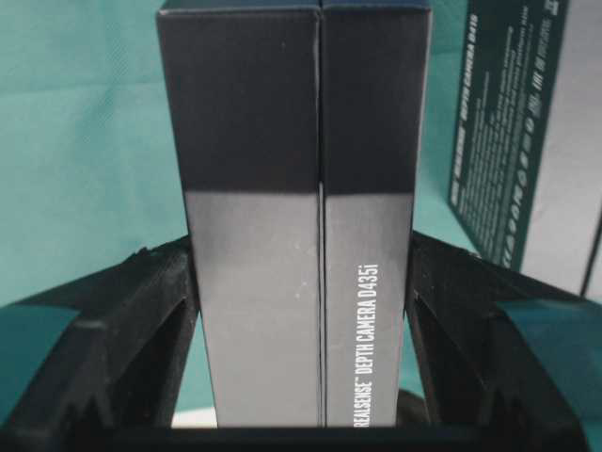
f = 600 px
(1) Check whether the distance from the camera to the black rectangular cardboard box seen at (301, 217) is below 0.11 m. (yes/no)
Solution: no
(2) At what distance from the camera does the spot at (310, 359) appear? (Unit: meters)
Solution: I'd say 0.163 m.
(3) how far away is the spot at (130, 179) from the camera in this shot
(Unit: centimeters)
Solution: 31.4 cm, roughly.
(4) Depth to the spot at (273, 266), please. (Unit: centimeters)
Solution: That's 14.7 cm.
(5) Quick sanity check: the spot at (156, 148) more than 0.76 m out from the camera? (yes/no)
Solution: no
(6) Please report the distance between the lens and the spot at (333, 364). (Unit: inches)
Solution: Depth: 6.5 in.
